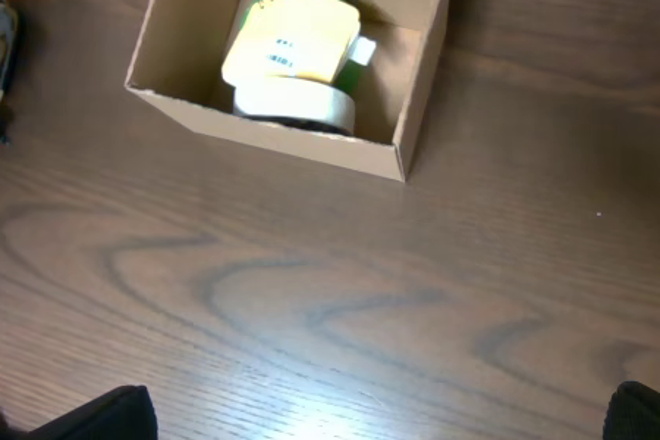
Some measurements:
**Question:** Which way, left or right, should a helper shove the yellow spiral notebook, as seen by the camera, so the gap between it and the gripper grows?
**Answer:** left

**Question:** If one arm comes in from the left edge of the photo and another from the right, which arm is farther from the box at (194, 12), left or right?
**Answer:** right

